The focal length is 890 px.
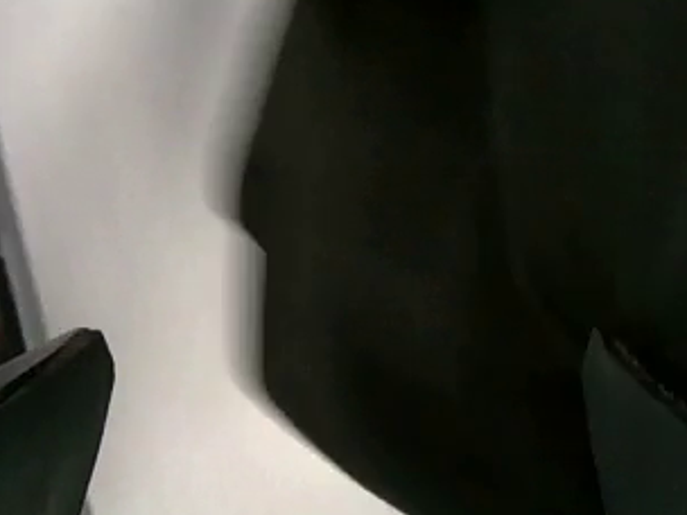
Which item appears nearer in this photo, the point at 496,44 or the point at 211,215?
the point at 496,44

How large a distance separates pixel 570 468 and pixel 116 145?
0.979 feet

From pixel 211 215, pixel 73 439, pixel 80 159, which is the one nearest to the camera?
pixel 73 439

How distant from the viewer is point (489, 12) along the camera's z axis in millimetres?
169

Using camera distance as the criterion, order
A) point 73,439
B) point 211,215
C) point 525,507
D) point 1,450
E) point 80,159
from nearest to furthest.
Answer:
point 1,450 → point 73,439 → point 525,507 → point 211,215 → point 80,159

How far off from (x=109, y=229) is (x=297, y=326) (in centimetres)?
22.2

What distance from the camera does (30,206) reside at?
554 millimetres

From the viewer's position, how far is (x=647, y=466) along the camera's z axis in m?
0.116

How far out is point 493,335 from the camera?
171 mm

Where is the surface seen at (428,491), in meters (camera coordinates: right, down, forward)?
(0.018, 0.050, 0.187)

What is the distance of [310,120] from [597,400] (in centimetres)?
10.1

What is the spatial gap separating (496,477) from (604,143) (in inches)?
2.65

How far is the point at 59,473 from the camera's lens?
13.0cm

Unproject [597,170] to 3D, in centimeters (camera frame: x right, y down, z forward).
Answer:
(4.4, -1.5, 15.2)

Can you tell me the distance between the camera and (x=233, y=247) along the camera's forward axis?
12.05 inches

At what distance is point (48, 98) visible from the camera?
50.6 centimetres

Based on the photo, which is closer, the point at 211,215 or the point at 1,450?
the point at 1,450

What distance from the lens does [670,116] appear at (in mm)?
140

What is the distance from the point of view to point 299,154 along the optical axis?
21.5cm

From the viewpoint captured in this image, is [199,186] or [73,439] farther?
[199,186]

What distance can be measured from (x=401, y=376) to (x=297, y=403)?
46mm

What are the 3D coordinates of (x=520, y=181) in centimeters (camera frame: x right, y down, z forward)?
(3.4, -1.4, 16.6)

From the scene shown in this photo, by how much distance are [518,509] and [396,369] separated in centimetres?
4.0
